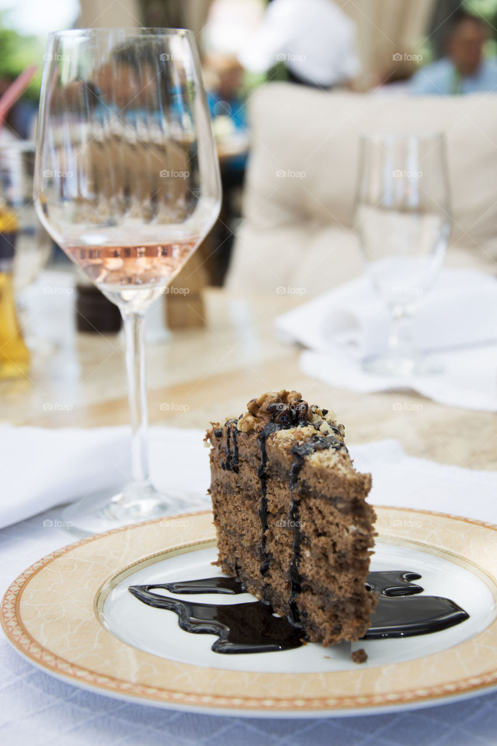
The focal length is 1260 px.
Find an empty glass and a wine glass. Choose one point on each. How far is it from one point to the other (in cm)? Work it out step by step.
Empty glass: at (401, 233), depth ≈ 76.4 cm
Wine glass: at (127, 196), depth ≈ 54.7 cm
Difference in the image plane ≈ 14.6 cm
Depth difference = 76.4 − 54.7 = 21.7 cm
Straight-line distance = √(difference in the image plane² + depth difference²) = √(14.6² + 21.7²) = 26.2 cm
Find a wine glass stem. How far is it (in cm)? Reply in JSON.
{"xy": [137, 393], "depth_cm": 56.7}
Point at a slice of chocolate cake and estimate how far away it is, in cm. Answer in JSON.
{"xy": [293, 514], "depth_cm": 46.4}
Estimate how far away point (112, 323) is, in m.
0.945
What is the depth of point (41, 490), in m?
0.557
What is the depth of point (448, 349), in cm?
84.3
